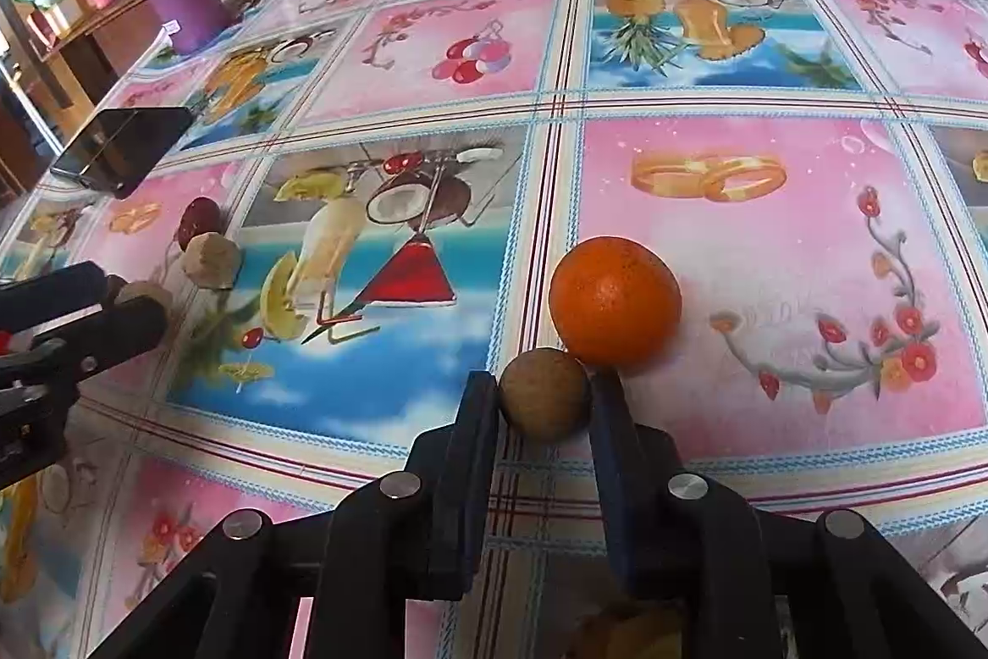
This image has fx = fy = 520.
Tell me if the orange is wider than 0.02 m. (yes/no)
Yes.
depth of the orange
~0.115 m.
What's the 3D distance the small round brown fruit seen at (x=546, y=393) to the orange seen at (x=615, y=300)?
~0.026 m.
